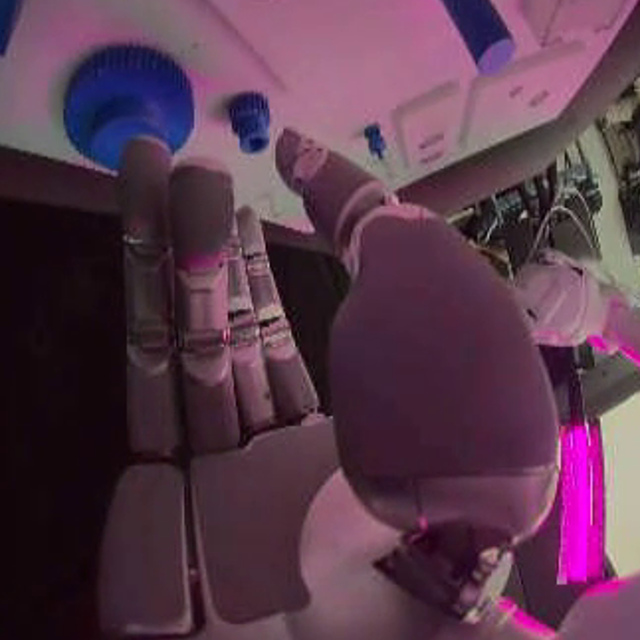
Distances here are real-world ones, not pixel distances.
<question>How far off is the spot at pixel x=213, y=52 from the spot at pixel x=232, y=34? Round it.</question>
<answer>It comes to 0.01 m.</answer>
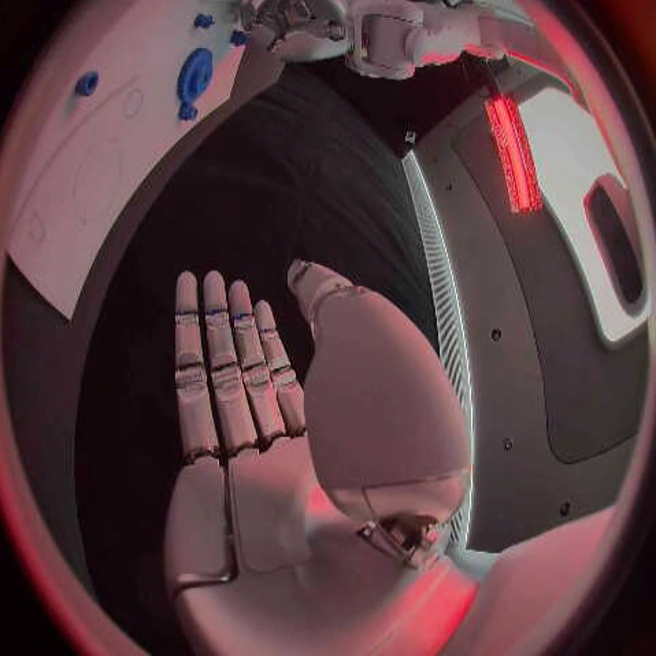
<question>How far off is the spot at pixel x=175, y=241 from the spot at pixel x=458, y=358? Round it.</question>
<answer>It comes to 1.53 m.</answer>
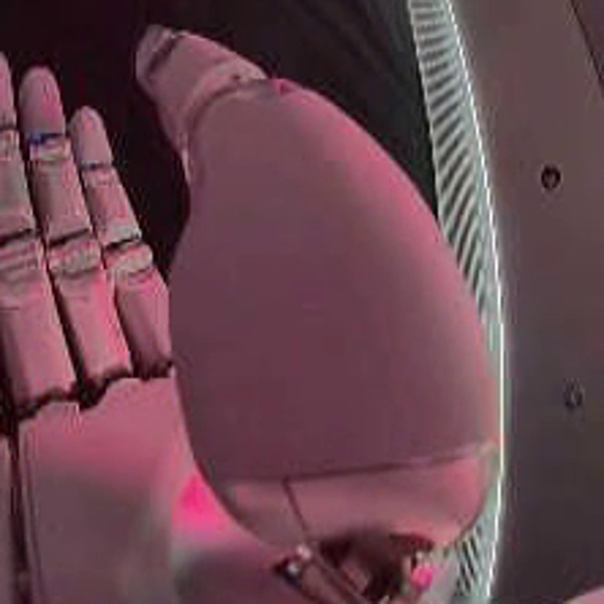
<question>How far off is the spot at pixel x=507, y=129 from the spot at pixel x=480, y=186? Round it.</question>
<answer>It comes to 0.21 m.</answer>
